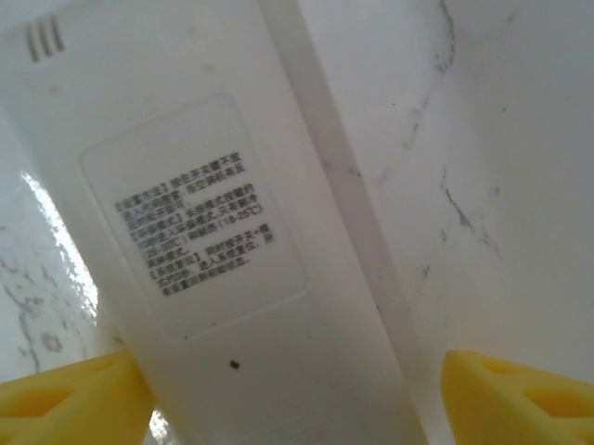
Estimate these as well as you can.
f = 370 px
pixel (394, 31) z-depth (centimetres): 8.4
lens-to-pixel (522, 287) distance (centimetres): 9.4
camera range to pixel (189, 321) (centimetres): 7.4
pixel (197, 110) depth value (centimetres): 6.8
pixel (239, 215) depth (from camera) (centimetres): 7.1
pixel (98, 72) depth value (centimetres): 6.7
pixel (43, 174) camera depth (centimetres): 7.0
